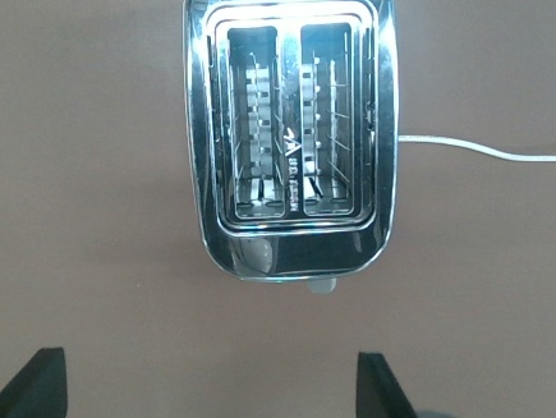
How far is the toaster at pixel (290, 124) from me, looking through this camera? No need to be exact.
362 mm
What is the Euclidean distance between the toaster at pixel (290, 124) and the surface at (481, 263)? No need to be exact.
340 mm
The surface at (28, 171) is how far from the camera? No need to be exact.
537 mm
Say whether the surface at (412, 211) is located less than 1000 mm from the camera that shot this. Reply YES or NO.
YES
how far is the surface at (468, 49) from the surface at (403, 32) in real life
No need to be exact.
72 mm
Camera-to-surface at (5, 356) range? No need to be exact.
591 mm
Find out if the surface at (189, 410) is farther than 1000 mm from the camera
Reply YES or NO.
NO
